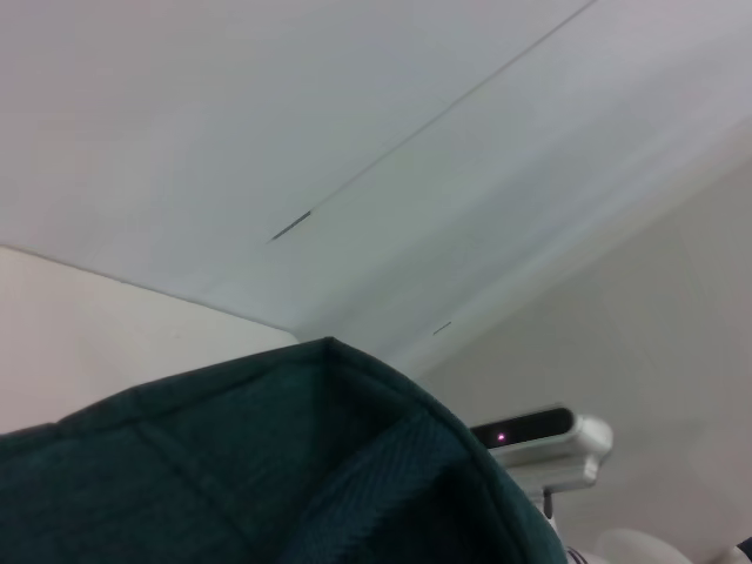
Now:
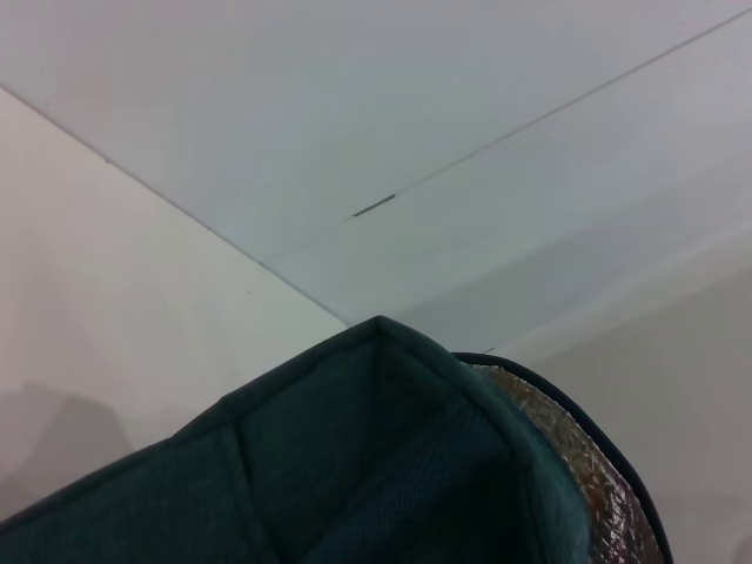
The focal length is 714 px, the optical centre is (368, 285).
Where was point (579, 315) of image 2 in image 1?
[528, 275]
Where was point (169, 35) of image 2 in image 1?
[30, 121]
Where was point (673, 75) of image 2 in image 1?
[564, 51]
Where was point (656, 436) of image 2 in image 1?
[619, 377]
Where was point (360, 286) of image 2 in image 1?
[298, 298]
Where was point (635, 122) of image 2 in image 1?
[536, 100]
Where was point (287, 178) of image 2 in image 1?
[194, 221]
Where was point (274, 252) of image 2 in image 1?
[200, 287]
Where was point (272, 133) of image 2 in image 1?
[166, 185]
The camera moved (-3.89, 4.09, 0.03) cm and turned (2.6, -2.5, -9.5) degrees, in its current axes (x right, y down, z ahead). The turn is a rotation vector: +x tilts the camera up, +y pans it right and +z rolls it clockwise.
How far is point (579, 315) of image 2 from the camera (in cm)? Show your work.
In image 1: (528, 275)
Lens distortion: small
With the camera's turn undone = (528, 275) rotated by (-2.6, 2.5, 9.5) degrees = (558, 337)
Shift in y = 337 - 315 = 22 px
Pixels from centre = 337 - 285 = 52 px
Depth = (focal length · move down - pixels from centre · move ahead) / shift = (714 · 4.09 - 52 · 0.03) / 22 = (2920.26 - 1.56) / 22 = 2918.7 / 22 = 132.7 cm
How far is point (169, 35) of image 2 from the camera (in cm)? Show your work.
In image 1: (30, 121)
Lens distortion: small
With the camera's turn undone = (30, 121) rotated by (-2.6, 2.5, 9.5) degrees = (99, 108)
Shift in y = 108 - 35 = 73 px
Pixels from centre = 108 - 285 = -177 px
Depth = (focal length · move down - pixels from centre · move ahead) / shift = (714 · 4.09 - (-177) · 0.03) / 73 = (2920.26 - (-5.31)) / 73 = 2925.57 / 73 = 40.1 cm
